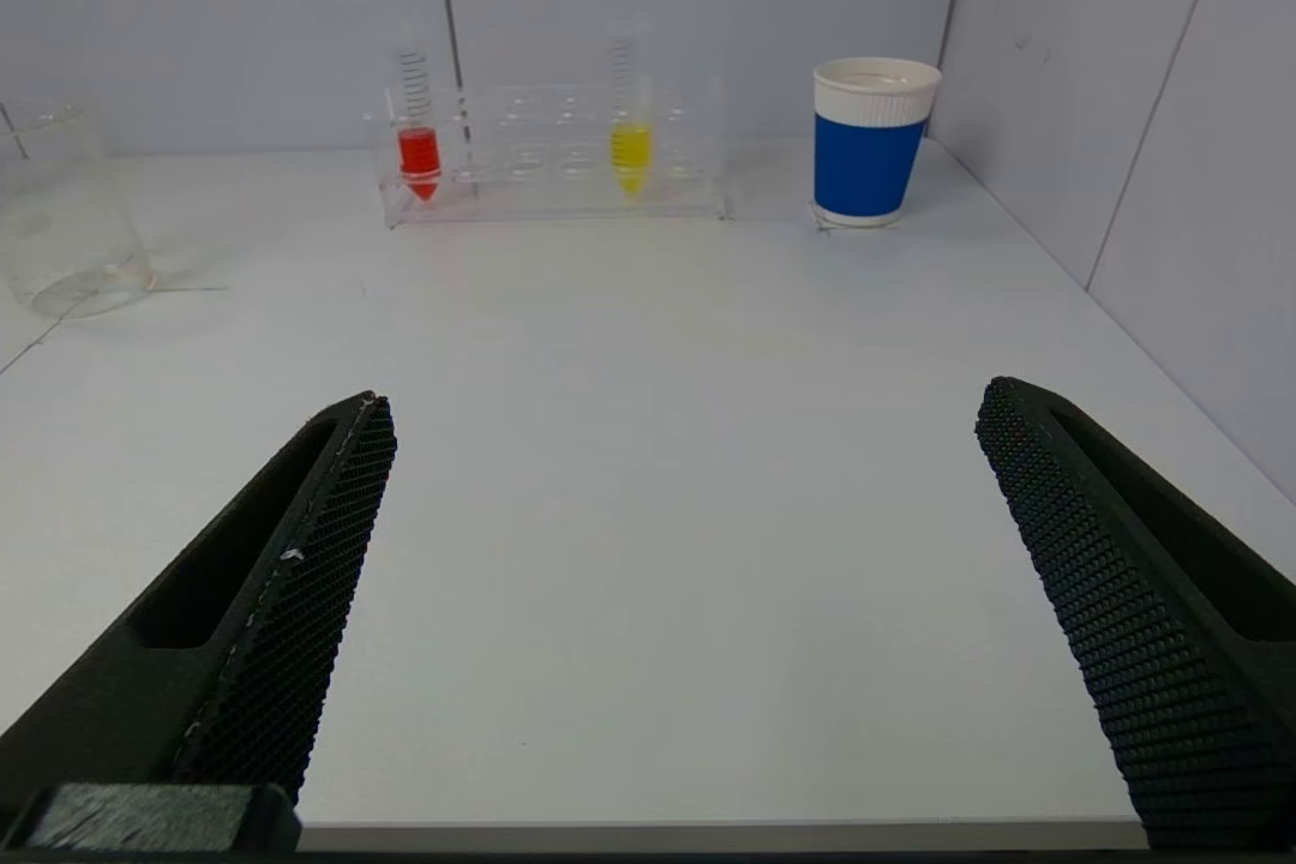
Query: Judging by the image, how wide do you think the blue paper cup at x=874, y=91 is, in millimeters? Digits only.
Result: 63
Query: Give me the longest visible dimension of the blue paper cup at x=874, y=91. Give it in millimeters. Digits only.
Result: 112
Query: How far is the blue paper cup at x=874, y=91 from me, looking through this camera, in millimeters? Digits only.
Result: 460
